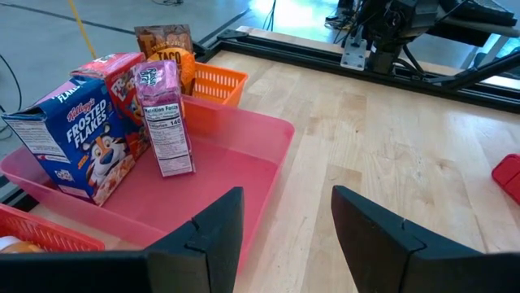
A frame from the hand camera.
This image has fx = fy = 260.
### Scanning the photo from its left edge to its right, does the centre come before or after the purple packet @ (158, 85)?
after

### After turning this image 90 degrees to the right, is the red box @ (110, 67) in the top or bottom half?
top

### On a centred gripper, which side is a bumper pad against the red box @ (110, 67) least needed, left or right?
right

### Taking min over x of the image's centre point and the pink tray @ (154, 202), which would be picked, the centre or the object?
the object

